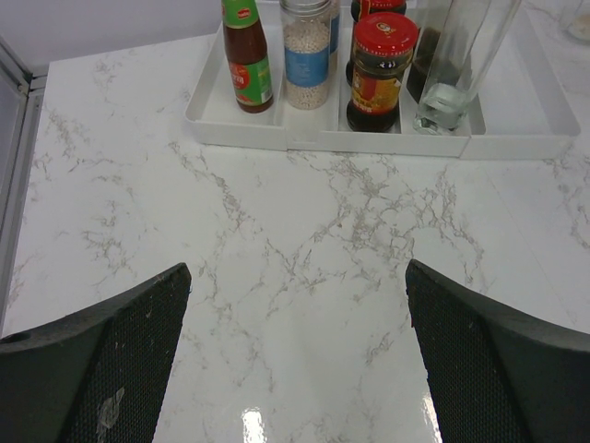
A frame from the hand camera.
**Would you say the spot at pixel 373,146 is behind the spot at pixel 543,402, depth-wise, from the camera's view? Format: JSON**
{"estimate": true}

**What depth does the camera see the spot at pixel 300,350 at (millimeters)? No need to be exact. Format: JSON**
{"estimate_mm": 363}

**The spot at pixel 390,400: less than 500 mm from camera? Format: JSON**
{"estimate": true}

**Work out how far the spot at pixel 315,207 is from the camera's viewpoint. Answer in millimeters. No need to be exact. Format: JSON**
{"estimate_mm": 441}

